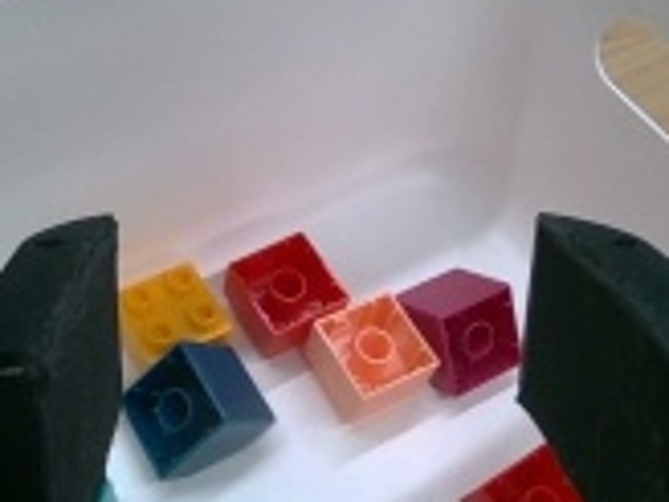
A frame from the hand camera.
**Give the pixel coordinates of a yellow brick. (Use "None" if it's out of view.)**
column 173, row 308

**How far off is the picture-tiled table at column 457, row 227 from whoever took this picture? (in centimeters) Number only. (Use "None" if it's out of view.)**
None

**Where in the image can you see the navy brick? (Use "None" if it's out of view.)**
column 193, row 410

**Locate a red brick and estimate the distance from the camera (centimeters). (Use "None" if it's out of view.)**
column 283, row 291, 31 centimeters

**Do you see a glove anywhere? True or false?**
False

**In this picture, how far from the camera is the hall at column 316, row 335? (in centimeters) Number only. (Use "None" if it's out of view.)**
None

